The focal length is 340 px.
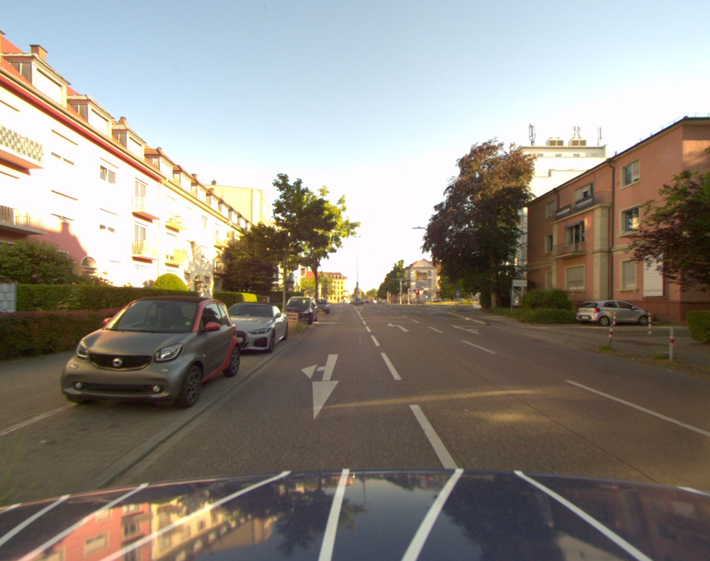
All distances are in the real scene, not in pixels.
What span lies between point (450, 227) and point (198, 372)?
32584 mm

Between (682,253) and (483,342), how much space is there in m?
6.28

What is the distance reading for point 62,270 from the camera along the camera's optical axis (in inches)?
519

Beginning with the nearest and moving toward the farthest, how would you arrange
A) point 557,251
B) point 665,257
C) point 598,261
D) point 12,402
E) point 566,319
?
point 12,402
point 665,257
point 566,319
point 598,261
point 557,251

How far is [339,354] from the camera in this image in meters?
9.68

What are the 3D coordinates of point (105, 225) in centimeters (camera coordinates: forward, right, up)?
(1996, -1498, 322)

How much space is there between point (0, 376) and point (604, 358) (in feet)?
49.2

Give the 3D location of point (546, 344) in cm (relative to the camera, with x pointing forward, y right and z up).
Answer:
(1345, 761, -257)

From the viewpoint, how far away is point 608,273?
24.5 m

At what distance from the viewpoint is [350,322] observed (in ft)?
71.3

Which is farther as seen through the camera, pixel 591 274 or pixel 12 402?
pixel 591 274

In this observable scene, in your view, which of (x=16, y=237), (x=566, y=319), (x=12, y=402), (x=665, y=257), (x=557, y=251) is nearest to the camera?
(x=12, y=402)

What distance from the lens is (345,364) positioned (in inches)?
328

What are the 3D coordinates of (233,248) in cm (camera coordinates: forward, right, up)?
(3938, -1434, 368)

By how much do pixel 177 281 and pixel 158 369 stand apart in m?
21.4

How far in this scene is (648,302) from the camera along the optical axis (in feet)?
69.8

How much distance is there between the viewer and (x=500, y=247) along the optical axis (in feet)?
102

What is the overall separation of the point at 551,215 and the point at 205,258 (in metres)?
33.9

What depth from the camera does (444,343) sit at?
40.5 feet

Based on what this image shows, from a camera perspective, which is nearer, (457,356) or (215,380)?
(215,380)

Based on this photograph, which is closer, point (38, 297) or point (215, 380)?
point (215, 380)

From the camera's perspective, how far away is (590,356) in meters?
10.5

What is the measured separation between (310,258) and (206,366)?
2453 centimetres
